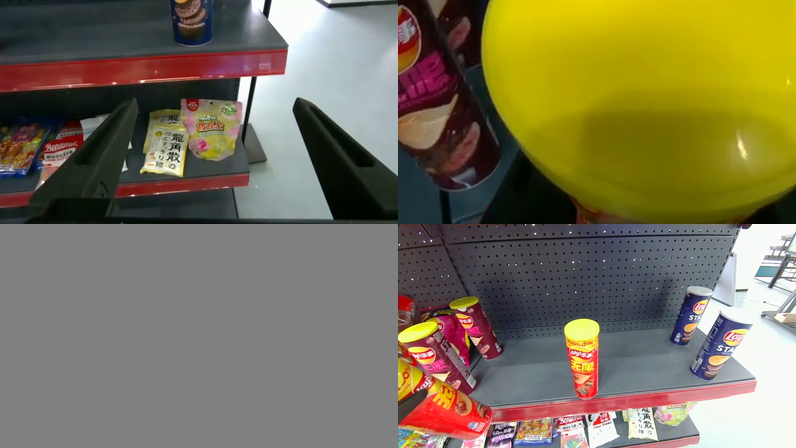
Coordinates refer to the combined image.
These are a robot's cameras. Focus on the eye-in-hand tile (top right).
What's the distance from my viewpoint to the surface at (606, 135) (inches)? Answer: 2.4in
how far the yellow lid @ (671, 56) from the surface at (438, 150)
(in inches) Answer: 9.7in
Of the two, the surface at (438, 150) and the surface at (747, 73), which is closest to the camera? Answer: the surface at (747, 73)
